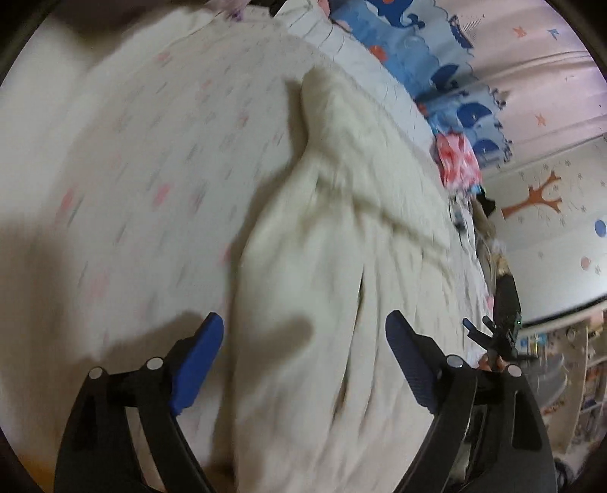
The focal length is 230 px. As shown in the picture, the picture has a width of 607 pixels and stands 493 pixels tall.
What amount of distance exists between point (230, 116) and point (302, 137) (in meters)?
0.089

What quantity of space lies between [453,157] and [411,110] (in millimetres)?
292

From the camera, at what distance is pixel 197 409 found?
0.095 meters

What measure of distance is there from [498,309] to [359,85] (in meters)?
1.465

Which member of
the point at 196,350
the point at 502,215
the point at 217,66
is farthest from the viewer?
the point at 502,215

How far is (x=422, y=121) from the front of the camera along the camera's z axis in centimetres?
79.6

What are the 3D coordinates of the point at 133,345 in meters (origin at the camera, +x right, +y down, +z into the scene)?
(-0.084, 0.045, 0.084)

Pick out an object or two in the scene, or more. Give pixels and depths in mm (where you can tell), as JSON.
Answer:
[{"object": "tree decal", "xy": [538, 197]}, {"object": "cherry-print bedsheet", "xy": [132, 170], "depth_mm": 102}, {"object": "whale-print blue pillow", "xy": [436, 56]}, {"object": "cream quilted garment", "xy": [342, 266]}]

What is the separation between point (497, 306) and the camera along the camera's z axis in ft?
3.515

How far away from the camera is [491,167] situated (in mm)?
1233

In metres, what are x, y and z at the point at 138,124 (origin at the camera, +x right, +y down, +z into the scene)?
(-0.110, -0.085, 0.106)

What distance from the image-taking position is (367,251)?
0.219m

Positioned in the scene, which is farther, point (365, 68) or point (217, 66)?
point (365, 68)

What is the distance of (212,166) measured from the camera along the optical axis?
149 mm

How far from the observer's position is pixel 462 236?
33.99 inches

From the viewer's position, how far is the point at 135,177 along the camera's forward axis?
10.4 centimetres

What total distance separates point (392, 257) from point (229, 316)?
196 millimetres

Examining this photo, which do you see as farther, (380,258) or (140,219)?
(380,258)
